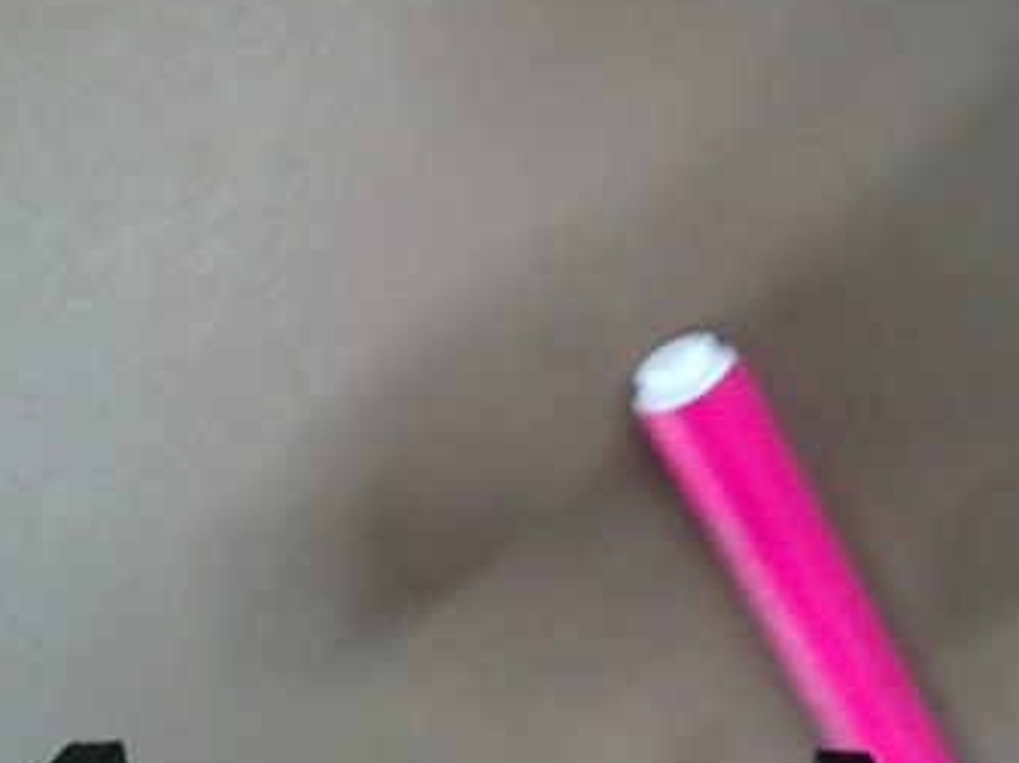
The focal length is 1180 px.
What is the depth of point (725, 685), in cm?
19.1
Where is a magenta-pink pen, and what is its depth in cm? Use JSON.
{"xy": [698, 405], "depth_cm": 17.1}
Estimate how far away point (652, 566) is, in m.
0.19
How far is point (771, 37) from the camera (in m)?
0.17
